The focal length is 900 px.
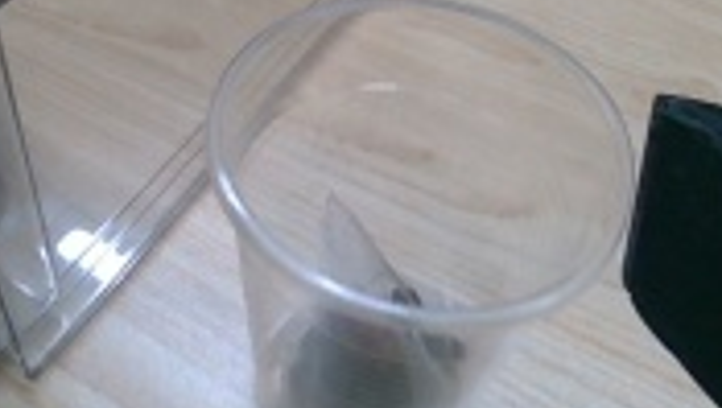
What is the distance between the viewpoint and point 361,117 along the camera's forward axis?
183 mm

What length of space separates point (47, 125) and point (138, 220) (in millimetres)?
60

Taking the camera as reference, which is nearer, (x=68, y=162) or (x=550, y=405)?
(x=68, y=162)

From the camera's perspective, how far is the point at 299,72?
0.558 feet

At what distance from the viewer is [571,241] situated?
0.150 metres

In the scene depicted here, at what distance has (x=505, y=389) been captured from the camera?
0.759 feet

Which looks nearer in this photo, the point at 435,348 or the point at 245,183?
the point at 435,348

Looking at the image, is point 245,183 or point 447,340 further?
point 245,183

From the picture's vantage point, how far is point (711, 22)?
32.3 cm

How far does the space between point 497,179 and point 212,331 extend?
8.8 cm

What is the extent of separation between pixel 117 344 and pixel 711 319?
162 mm

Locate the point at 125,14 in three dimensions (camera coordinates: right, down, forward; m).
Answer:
(-0.048, -0.038, 0.175)

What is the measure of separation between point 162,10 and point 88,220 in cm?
5.2

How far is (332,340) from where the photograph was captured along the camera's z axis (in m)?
0.144

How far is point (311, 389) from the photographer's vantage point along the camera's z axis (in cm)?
17.1

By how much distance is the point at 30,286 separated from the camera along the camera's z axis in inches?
7.69

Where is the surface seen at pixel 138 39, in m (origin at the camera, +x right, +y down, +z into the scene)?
(-0.047, -0.035, 0.184)

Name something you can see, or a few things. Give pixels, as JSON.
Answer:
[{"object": "clear plastic cup", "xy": [418, 228]}]
